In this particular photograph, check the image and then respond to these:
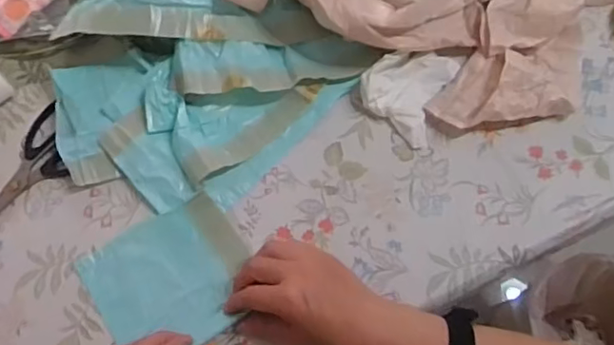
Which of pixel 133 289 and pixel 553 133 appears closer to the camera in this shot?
pixel 133 289

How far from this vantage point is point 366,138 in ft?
1.897

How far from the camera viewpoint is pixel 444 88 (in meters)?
0.593

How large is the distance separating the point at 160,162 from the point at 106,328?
0.543 ft

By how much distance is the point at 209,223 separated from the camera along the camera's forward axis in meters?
0.531

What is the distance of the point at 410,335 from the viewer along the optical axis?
1.449ft

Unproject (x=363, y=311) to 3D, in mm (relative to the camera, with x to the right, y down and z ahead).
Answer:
(44, 110, 443)

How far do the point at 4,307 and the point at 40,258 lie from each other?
54 mm

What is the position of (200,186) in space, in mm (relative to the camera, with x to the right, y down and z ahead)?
(-102, 14, 534)

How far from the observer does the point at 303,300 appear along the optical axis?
0.445 metres

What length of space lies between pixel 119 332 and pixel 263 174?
201mm

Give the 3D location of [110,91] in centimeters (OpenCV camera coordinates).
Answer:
(-21.0, -8.7, 59.2)

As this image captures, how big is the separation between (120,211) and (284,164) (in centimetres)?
17.0

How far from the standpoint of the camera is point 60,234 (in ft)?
1.773

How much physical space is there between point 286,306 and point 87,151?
26.6 centimetres

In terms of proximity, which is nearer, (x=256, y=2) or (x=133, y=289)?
(x=133, y=289)

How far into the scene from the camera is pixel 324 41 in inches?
23.94

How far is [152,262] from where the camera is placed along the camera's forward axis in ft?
1.719

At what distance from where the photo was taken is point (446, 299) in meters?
0.515

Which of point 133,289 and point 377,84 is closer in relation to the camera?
point 133,289

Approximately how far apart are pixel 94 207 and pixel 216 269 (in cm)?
14.2
